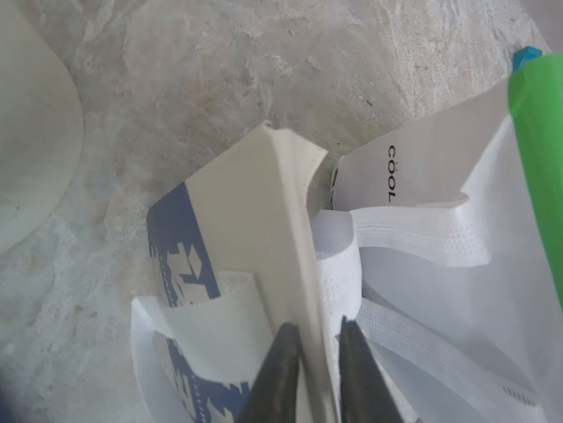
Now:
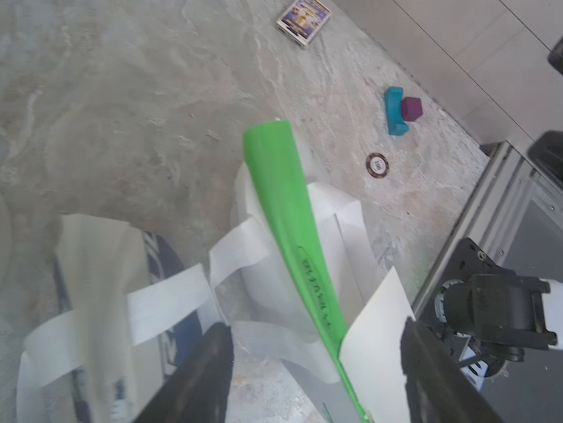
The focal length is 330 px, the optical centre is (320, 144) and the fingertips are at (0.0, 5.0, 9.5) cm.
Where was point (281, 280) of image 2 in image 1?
[474, 296]
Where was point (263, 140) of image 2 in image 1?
out of view
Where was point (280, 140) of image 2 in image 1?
out of view
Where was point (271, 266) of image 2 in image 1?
[463, 274]
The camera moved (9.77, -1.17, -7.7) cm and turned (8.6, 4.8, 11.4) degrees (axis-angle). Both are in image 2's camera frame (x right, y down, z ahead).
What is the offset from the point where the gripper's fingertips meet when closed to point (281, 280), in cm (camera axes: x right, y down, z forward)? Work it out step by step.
Same point in image 1: (474, 296)
Lens distortion: small
With the camera's turn undone = (474, 296) rotated by (-8.6, -4.8, -11.4) degrees = (484, 320)
Disparity in x = 484 - 281 = 203 px
Pixels from centre = 484 - 320 = 164 px
Depth = (focal length * move right - pixels from centre * move ahead) / disparity = (330 * 9.77 - 164 * (-7.7)) / 203 = (3224.1 - (-1262.8)) / 203 = 4486.9 / 203 = 22.1 cm
Right of the camera: about -2.5 cm
Down from the camera: about 8.5 cm
From the fingertips = (right, down, depth) - fingertips = (-2.5, 8.5, 22.1) - (0.0, 5.0, 9.5) = (-2.5, 3.5, 12.6) cm
Between the fingers? no
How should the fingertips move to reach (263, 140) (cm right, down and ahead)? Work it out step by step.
Same point in image 1: out of view, so can't triangulate
Estimated depth: about 19.3 cm
Right of the camera = (x - centre x) * depth / focal length = (263 - 320) * 19.3 / 330 = -3.3 cm
Down from the camera = (y - centre y) * depth / focal length = (140 - 144) * 19.3 / 330 = -0.2 cm
From the fingertips = (right, down, depth) - fingertips = (-3.3, -0.2, 19.3) - (0.0, 5.0, 9.5) = (-3.3, -5.2, 9.8) cm
Between the fingers? no
